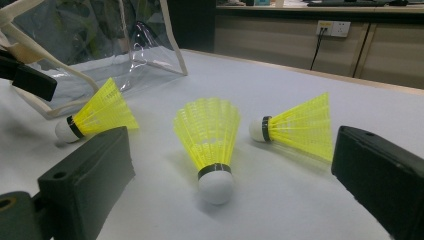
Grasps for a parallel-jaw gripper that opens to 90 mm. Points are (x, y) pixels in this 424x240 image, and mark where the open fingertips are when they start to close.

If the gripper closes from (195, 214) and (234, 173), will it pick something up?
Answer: No

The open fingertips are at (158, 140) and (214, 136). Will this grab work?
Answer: No

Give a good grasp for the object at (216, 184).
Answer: [[184, 175], [246, 164]]

